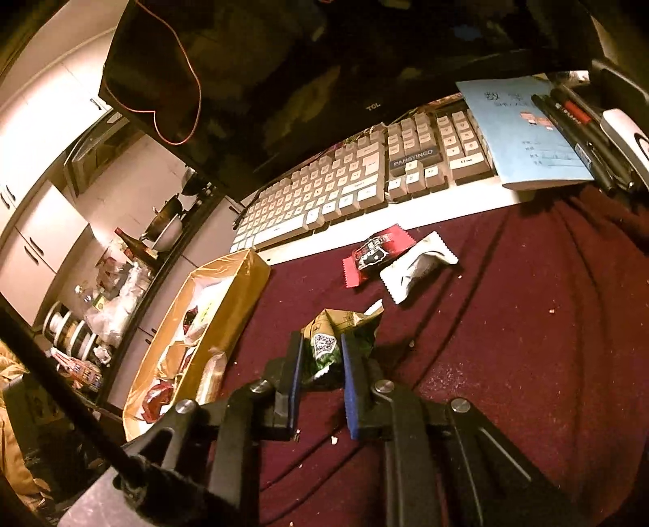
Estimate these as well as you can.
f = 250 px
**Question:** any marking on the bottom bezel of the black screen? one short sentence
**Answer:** The bezel has a small TCL logo on it.

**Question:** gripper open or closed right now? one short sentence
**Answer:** The gripper is partly open, with a gap between its two fingers.

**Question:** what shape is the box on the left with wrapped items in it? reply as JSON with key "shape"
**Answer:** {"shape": "rectangular"}

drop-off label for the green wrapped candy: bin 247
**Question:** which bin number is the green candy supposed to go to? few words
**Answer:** Bin 247

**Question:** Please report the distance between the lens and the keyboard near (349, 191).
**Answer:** ~25.4 cm.

